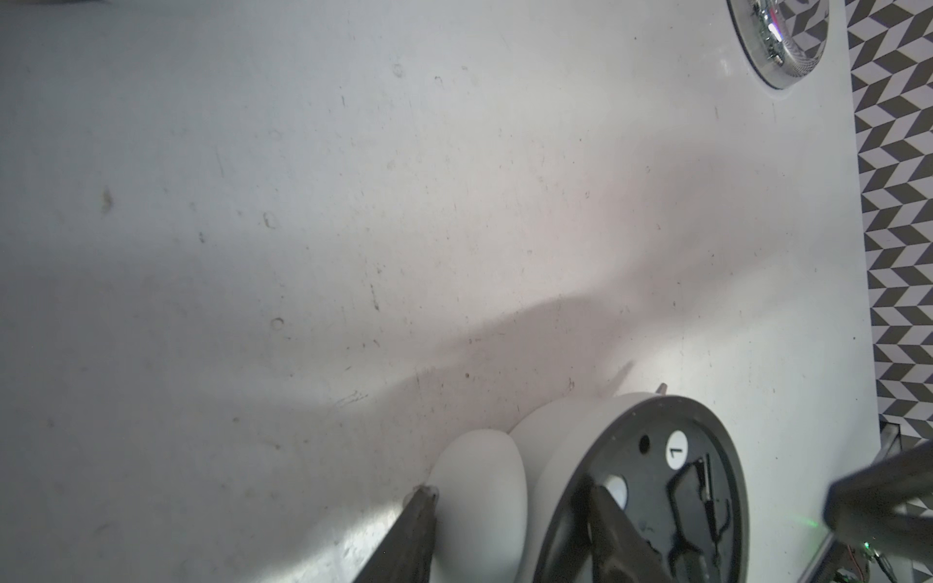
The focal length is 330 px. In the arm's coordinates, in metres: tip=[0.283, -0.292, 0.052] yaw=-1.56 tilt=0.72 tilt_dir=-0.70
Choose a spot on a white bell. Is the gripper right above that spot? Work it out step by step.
White bell: at (474, 514)
Spot straight below the gripper: (482, 487)
Gap right in the image ≈ -0.006 m
Gap up in the image ≈ -0.002 m
Image right, in the arm's axes = (cos(yaw), sin(yaw)) = (cos(-1.56), sin(-1.56)) = (0.011, -1.000)
Image up, in the arm's axes = (-sin(yaw), cos(yaw)) = (1.000, 0.011)
Move = gap right × image right + gap up × image up = -0.006 × (0.011, -1.000) + (-0.002) × (1.000, 0.011) = (-0.002, 0.006) m
New position = tip + move = (0.283, -0.292) + (-0.002, 0.006) = (0.281, -0.286) m
Length of the move = √((-0.002)² + 0.006²) = 0.006 m
Lined up (within 0.02 m)? 0.006 < 0.02, so yes
